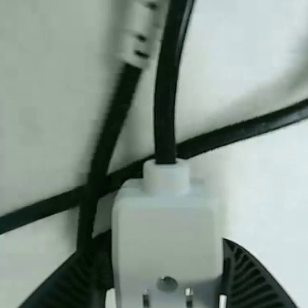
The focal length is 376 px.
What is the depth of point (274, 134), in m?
0.114
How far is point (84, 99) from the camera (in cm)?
10.4
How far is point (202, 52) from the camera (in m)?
0.102
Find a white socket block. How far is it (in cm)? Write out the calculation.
Position in the image: (164, 249)
Endpoints: (112, 254), (223, 254)
Apparent span = 223 - 112 = 111 px
True span ≈ 3.0 cm
Distance from the camera = focal length · true span / apparent span = 376 · 3.0 / 111 = 10.2 cm
